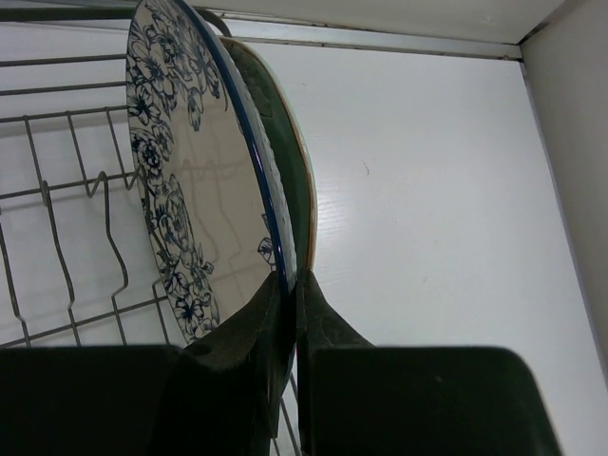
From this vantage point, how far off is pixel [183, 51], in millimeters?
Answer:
It's about 164 mm away.
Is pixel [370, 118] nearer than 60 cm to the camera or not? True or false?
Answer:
true
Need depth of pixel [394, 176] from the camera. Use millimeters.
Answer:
Somewhere near 434 mm.
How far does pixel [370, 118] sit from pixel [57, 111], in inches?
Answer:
My estimate is 12.4 in.
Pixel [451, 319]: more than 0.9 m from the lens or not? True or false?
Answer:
false
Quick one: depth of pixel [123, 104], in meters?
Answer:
Looks like 0.346 m.
